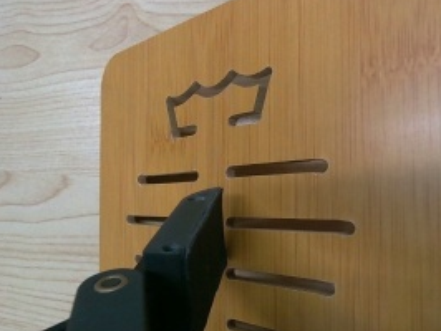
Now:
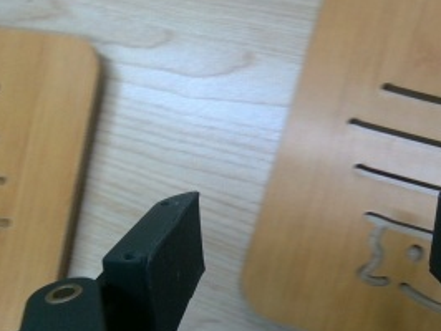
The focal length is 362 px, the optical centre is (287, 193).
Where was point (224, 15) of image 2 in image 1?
[41, 149]
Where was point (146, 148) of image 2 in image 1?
[12, 270]
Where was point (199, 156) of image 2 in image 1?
[48, 268]
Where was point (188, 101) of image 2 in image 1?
[31, 226]
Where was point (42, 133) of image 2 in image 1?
out of view
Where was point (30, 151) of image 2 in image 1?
out of view
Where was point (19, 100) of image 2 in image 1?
out of view
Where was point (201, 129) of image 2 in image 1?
[45, 247]
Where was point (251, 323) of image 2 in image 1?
out of view
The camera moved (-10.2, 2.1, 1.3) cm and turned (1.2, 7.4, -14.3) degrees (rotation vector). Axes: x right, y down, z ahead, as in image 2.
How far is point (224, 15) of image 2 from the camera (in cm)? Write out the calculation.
Same point in image 1: (41, 149)
Lens distortion: small
Corrected for the turn = (41, 149) rotated by (-1.2, -7.4, 14.3) degrees = (-12, 81)
Disparity in x = -12 − 224 = -236 px
Pixels from centre = -12 − 287 = -299 px
Depth = (focal length × move right − pixels from centre × move ahead) / disparity = (362 × (-10.2) − (-299) × 1.3) / (-236) = (-3692.4 − (-388.7)) / (-236) = -3303.7 / (-236) = 14.0 cm
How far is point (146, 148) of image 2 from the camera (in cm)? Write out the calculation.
Same point in image 1: (12, 270)
Lens distortion: small
Corrected for the turn = (12, 270) rotated by (-1.2, -7.4, 14.3) degrees = (-84, 202)
Disparity in x = -84 − 146 = -230 px
Pixels from centre = -84 − 287 = -371 px
Depth = (focal length × move right − pixels from centre × move ahead) / disparity = (362 × (-10.2) − (-371) × 1.3) / (-230) = (-3692.4 − (-482.3)) / (-230) = -3210.1 / (-230) = 14.0 cm
